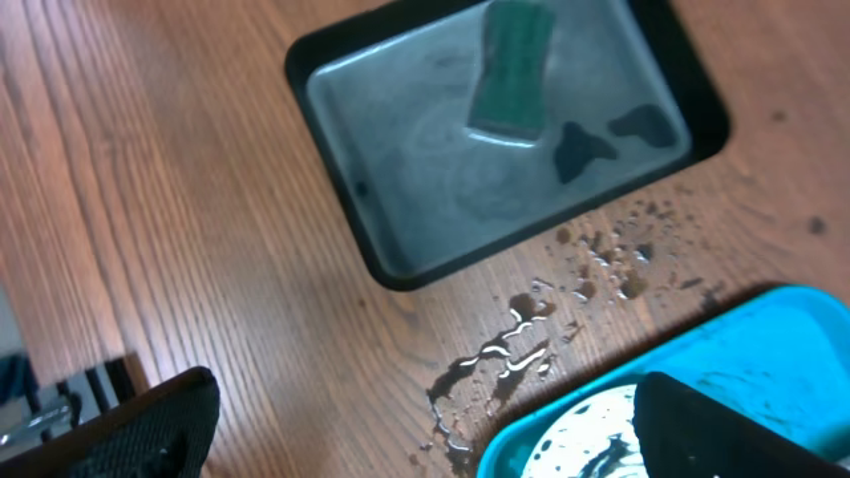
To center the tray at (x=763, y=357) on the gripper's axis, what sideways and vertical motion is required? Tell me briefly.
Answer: Shift 250 millimeters to the right and 145 millimeters down.
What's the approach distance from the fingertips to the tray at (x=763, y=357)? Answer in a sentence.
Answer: The along-axis distance from the fingertips to the tray at (x=763, y=357) works out to 176 millimeters.
